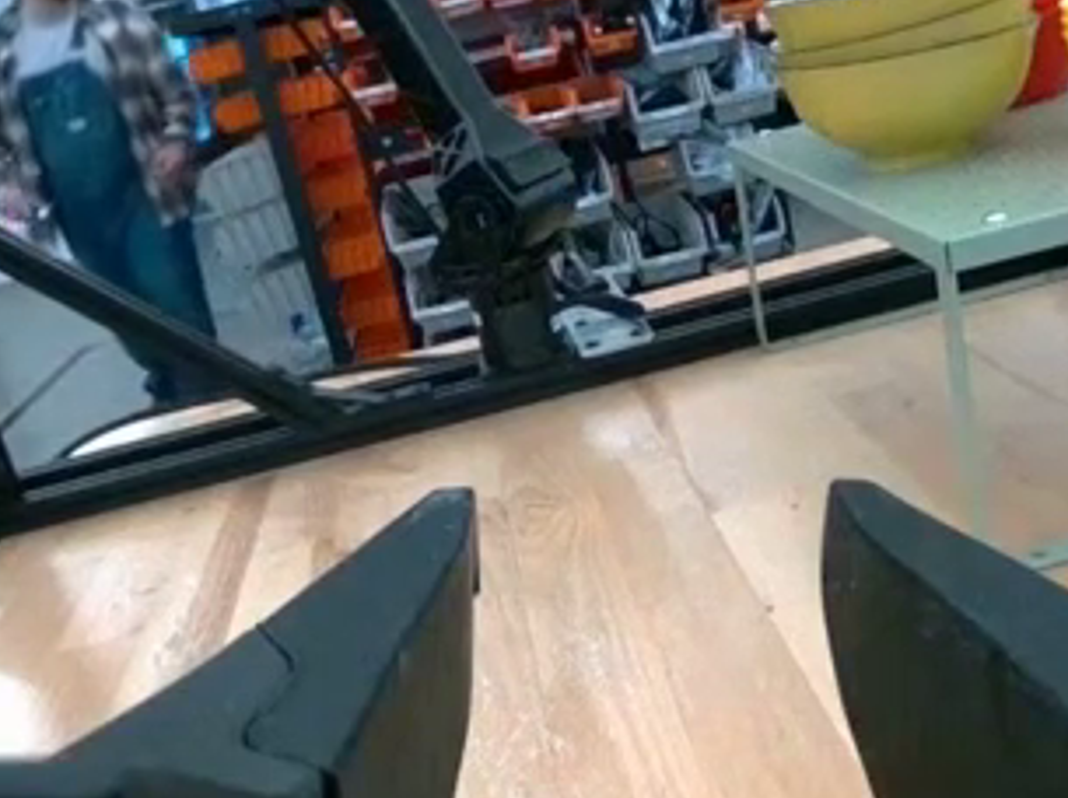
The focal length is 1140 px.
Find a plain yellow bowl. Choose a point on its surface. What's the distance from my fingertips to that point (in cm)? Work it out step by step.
Where the fingertips would meet: pixel (639, 528), depth ≈ 10.9 cm
Plain yellow bowl: pixel (894, 106), depth ≈ 48.7 cm
Forward = object depth - fingertip depth = 48.7 - 10.9 = 37.8 cm
Right of the fingertips ≈ 14.7 cm
Down from the fingertips ≈ -11.7 cm
Straight-line distance = √(forward² + right² + down²) = √(37.8² + 14.7² + (-11.7)²) = 42.2 cm
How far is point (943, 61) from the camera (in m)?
0.471
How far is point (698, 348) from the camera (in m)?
0.738
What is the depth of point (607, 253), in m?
2.439
